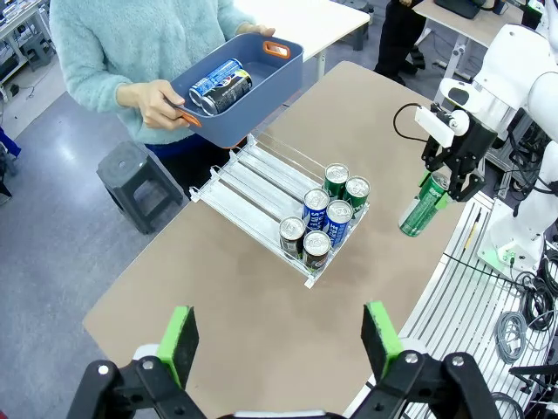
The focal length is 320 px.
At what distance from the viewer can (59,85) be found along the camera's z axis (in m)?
2.62

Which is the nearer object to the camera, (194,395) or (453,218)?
(194,395)

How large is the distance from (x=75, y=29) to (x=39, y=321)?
1.79 meters

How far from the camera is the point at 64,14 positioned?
462 millimetres

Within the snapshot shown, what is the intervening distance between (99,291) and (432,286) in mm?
1691

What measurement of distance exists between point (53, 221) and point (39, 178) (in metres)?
0.53

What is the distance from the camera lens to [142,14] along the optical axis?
54.6cm

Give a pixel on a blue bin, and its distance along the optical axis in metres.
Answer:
(261, 85), 0.599 metres

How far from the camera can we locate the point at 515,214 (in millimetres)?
716

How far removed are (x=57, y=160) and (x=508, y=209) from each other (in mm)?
2891

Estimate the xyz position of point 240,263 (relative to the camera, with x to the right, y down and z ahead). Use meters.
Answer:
(-0.090, 0.116, 0.710)

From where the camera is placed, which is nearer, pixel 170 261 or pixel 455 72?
pixel 170 261

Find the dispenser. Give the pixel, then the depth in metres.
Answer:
[253, 181], 0.807 metres

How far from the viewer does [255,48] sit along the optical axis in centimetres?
73.5

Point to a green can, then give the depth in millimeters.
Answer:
(419,207), 537 millimeters

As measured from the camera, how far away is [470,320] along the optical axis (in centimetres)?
73.6

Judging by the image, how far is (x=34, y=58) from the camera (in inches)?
116.07

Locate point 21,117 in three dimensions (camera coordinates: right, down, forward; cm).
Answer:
(-278.6, -102.3, 244.4)

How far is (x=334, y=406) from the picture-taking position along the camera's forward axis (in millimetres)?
554

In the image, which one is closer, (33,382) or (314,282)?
(314,282)
